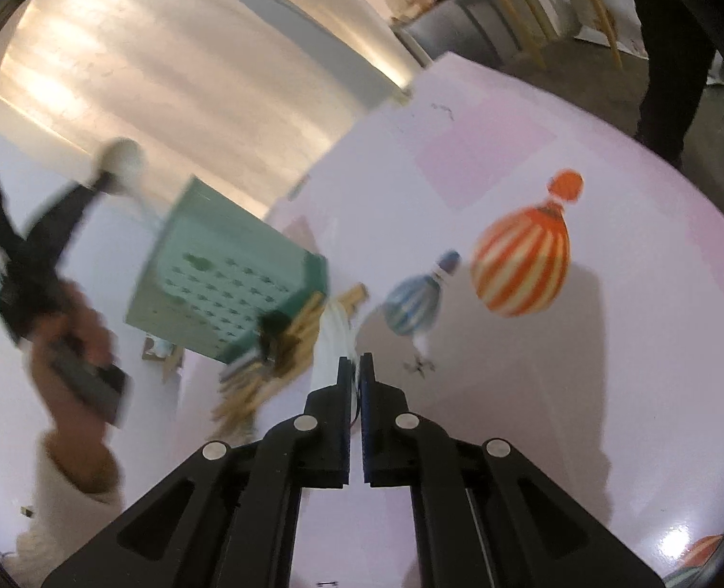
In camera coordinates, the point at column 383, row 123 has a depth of 0.32 m.
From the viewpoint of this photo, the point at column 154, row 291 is 0.22 m away.
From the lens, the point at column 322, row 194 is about 0.35 m away.
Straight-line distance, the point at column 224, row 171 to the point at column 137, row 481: 1.58 m.
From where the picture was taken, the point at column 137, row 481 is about 0.88 m away.
